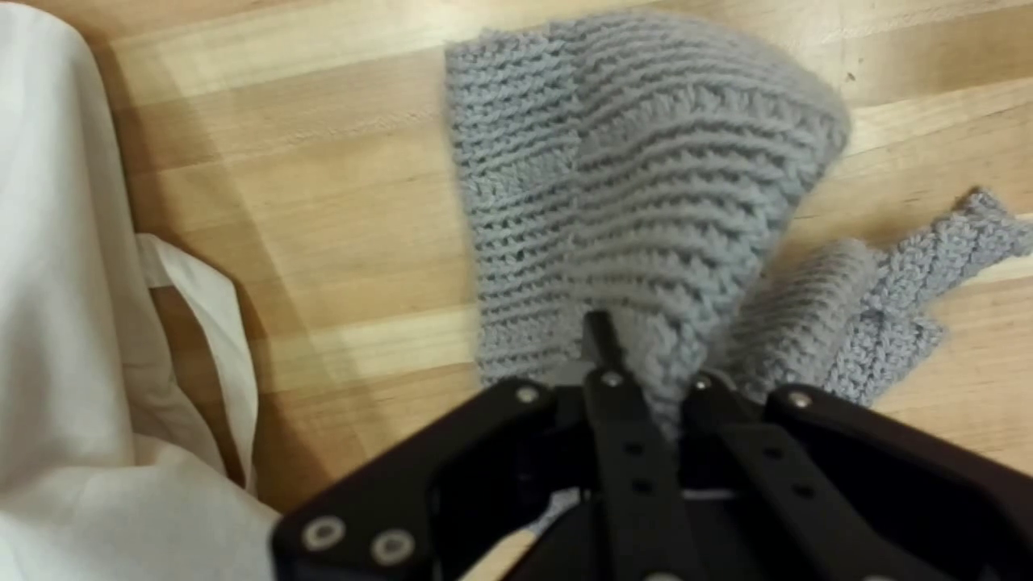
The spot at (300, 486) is 0 cm above the table.
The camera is 25 cm above the table.
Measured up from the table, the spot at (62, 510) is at 8 cm.
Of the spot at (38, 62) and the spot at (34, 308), the spot at (38, 62) is lower.
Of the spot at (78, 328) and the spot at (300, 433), the spot at (78, 328) is higher.
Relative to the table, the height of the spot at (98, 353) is 5 cm.
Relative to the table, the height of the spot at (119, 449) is 6 cm.
